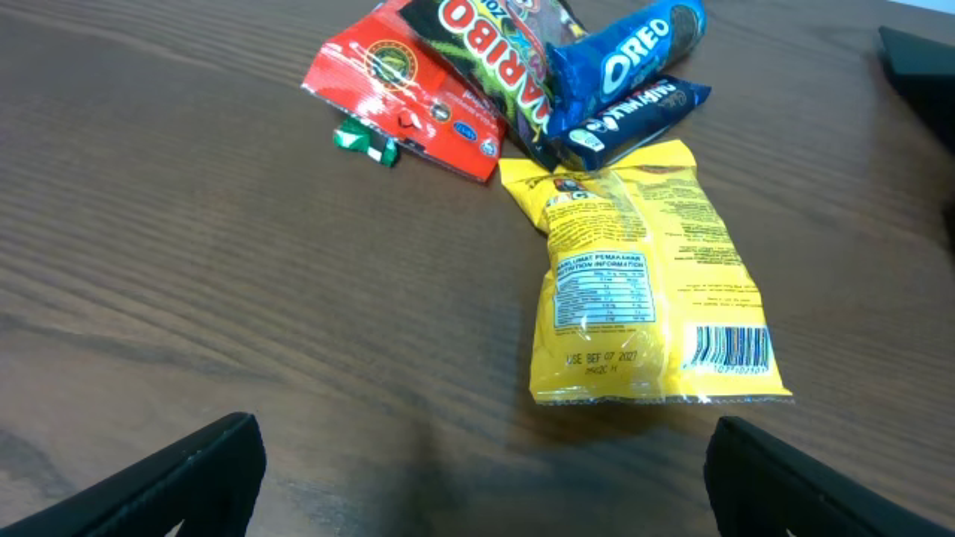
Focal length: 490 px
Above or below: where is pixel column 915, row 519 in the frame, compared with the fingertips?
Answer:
Below
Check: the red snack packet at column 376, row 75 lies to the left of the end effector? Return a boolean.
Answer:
True
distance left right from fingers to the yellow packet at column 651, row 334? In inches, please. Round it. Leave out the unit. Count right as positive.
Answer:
+3
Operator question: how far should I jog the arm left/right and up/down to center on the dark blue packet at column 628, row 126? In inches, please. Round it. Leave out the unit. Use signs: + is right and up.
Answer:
[+3, +1]
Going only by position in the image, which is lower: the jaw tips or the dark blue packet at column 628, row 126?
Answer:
The jaw tips
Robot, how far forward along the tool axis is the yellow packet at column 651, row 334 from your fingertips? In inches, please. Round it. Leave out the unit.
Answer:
4
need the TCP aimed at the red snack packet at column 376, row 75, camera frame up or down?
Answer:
up
